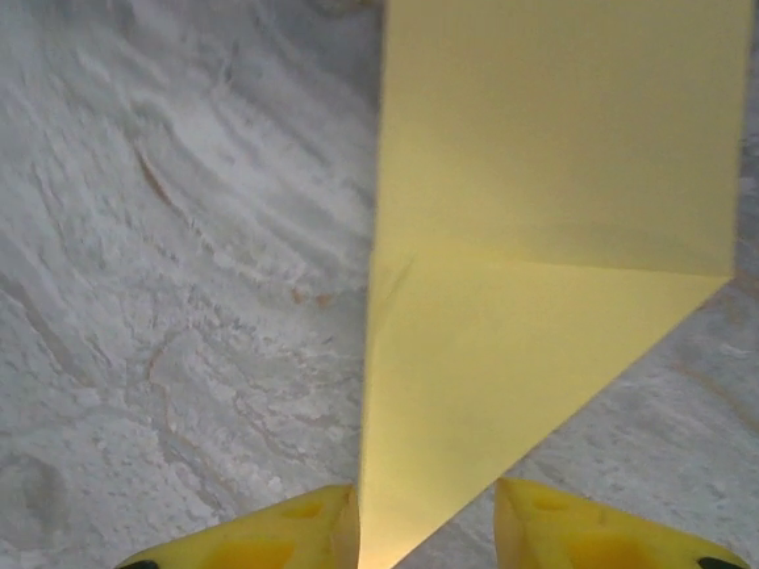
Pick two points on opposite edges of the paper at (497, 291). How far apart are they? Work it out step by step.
Physical size ≈ 8.8 cm
Endpoints: (371, 283), (699, 304)
Size in the image = √((699 - 371)² + (304 - 283)²) = 329 px
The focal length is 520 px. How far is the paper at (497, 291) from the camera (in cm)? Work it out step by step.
Depth = focal length × physical size / size in the image = 520 × 8.8 / 329 = 13.9 cm
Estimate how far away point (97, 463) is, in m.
0.156
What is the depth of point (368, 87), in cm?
14.9
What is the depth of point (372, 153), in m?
0.149
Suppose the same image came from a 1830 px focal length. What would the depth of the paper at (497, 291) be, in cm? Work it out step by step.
Depth = focal length × physical size / size in the image = 1830 × 8.8 / 329 = 48.9 cm
